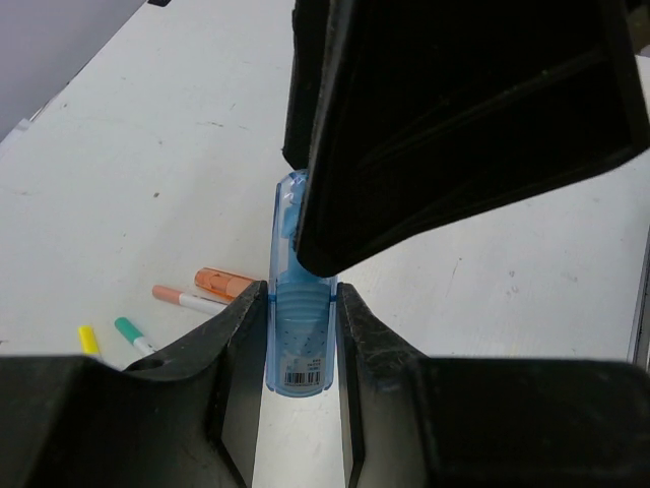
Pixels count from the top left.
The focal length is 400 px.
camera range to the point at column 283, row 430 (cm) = 33.4
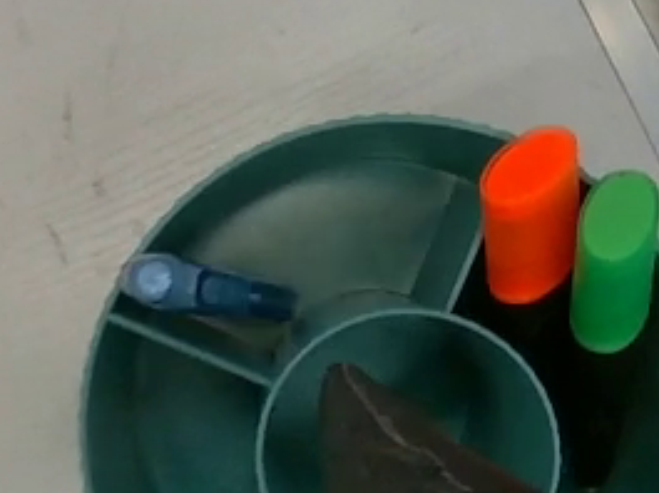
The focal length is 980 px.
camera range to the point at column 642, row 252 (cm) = 20.9
